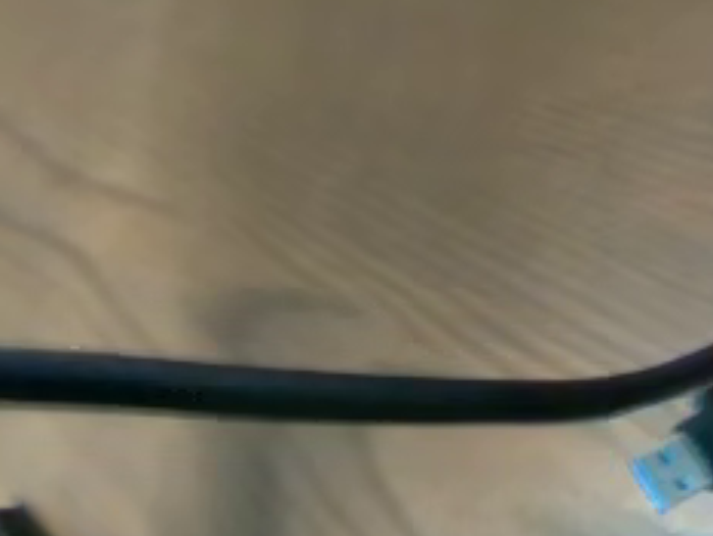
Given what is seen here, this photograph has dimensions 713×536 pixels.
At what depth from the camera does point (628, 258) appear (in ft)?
1.030

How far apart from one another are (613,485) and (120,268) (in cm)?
32.2

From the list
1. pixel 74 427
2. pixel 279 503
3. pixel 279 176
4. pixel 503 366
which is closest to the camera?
pixel 503 366

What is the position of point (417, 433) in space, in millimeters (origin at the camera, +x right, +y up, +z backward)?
(23, -62, -373)

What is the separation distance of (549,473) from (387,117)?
15.9 centimetres

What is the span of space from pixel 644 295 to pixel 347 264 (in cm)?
14.0

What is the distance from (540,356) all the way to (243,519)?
17.5 centimetres

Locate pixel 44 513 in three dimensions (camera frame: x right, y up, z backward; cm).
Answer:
(-17.6, -13.9, -57.5)

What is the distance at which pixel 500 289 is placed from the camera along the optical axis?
0.351m

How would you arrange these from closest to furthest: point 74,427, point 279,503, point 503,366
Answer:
point 503,366
point 279,503
point 74,427

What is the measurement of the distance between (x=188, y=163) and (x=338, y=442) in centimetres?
18.0

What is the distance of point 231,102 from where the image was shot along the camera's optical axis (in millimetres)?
488

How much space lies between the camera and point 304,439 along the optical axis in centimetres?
41.8

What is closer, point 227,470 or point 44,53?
point 227,470

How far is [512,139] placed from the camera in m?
0.355

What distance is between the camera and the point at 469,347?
35.8cm

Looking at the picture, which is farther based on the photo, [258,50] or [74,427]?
[74,427]

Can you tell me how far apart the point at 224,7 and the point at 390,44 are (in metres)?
0.130

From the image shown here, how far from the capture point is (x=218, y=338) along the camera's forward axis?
1.544ft

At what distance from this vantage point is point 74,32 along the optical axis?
622 mm

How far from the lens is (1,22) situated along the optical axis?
2.324ft

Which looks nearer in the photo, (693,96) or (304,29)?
(693,96)

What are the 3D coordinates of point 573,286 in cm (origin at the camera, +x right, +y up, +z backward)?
(7.3, -0.6, -32.9)
